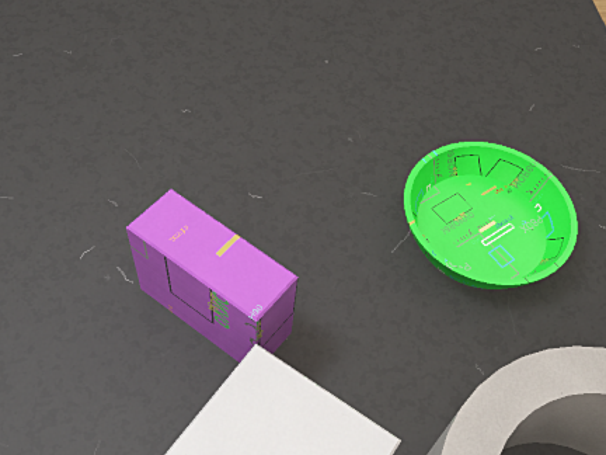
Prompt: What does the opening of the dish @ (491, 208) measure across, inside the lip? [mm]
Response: 68

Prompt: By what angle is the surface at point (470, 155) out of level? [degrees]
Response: 69

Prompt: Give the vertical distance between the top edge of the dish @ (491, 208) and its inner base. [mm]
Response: 13

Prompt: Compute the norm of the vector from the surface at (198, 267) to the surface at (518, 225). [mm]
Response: 145

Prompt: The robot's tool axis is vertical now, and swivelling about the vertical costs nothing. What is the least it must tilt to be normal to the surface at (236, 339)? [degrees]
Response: 90

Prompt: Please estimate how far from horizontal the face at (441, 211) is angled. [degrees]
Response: 0

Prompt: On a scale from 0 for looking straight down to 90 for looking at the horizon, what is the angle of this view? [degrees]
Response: 35

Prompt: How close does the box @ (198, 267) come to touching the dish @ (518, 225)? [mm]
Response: 60

